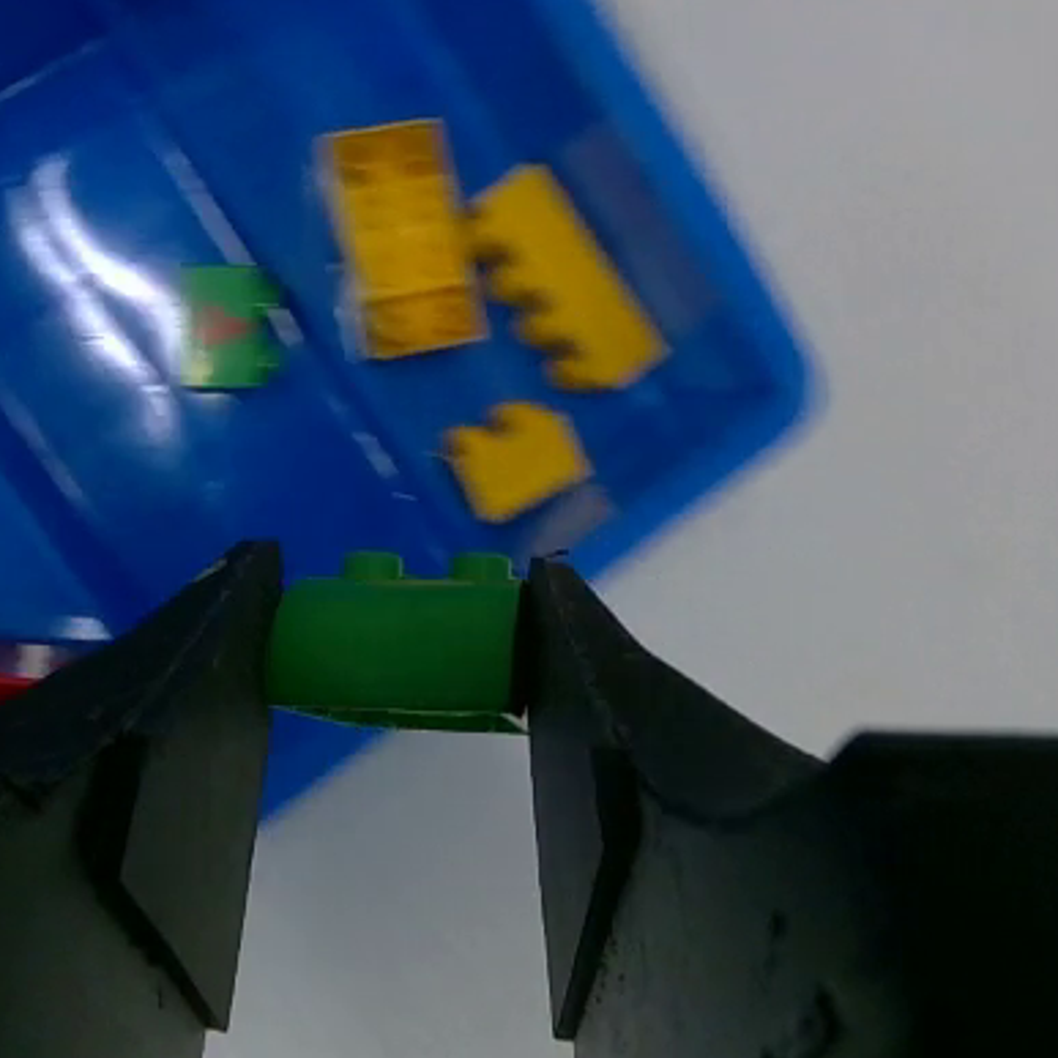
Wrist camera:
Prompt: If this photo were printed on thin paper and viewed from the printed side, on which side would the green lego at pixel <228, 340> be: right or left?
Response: left

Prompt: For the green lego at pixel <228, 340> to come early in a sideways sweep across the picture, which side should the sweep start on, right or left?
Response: left

